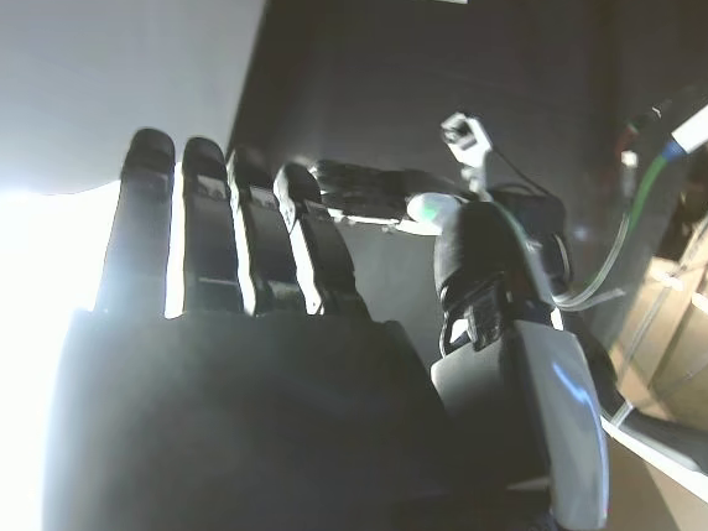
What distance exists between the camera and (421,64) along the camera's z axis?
25.85 inches

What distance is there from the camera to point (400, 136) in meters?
0.673

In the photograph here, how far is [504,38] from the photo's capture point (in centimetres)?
64.9

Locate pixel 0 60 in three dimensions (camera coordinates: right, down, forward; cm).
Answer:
(-26.0, -15.2, 27.8)

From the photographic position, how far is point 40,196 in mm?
327

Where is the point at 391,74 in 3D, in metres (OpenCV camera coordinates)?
(0.061, -0.307, 0.654)

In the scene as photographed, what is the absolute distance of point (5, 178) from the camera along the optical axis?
29.6cm

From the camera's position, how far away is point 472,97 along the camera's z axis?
0.671 m

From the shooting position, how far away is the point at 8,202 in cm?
30.2

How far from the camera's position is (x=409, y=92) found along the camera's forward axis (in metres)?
0.663

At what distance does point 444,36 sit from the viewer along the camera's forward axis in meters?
0.649

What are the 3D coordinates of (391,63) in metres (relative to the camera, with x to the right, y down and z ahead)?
(0.060, -0.324, 0.651)
